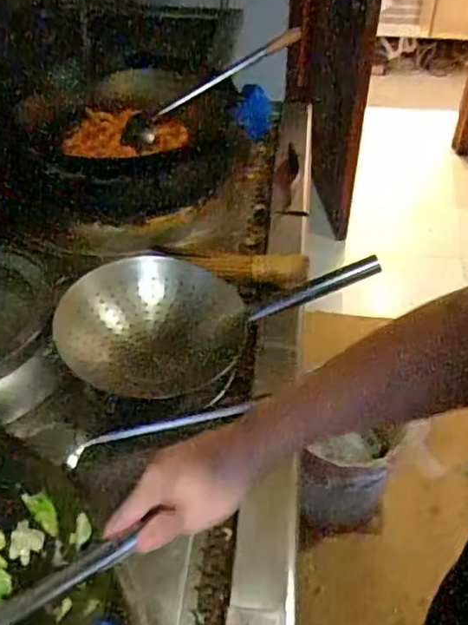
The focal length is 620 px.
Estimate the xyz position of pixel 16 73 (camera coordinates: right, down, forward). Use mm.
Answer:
(-405, -448, 1141)

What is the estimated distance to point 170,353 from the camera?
3.326ft

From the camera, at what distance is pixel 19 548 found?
67.2 cm

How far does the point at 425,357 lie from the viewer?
49.3 cm

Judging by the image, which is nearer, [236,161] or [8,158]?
[8,158]

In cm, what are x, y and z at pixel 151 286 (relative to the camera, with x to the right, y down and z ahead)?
(-13.7, -4.4, 103.0)

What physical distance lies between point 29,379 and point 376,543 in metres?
0.941

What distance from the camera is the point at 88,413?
93.3cm

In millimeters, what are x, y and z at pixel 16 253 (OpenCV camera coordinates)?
(-372, -102, 1061)

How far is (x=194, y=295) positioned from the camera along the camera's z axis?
104.6cm

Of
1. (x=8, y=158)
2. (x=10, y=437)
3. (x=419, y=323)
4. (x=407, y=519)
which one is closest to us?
(x=419, y=323)

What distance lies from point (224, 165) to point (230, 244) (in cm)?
24.3

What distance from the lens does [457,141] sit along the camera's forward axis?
2691 mm

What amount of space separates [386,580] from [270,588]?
1.180 ft

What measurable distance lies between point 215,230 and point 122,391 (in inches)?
17.58

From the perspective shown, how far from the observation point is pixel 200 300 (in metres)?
1.047

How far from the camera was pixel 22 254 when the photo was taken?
3.526ft

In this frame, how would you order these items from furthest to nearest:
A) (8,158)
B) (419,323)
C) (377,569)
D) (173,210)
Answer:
(377,569) > (173,210) > (8,158) > (419,323)

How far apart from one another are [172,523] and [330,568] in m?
1.024

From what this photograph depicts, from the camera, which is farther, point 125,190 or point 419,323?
point 125,190

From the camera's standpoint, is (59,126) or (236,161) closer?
(59,126)

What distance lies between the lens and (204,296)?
1.049 m

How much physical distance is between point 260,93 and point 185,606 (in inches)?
38.80
